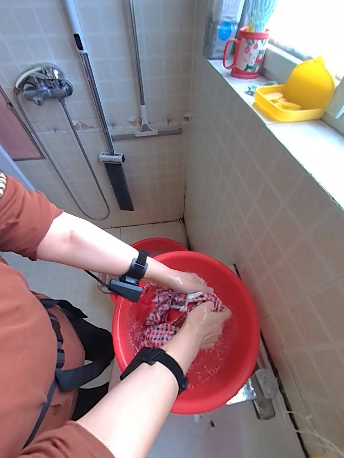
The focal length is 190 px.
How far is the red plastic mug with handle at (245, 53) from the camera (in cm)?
53.6
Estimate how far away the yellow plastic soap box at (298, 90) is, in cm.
40.2
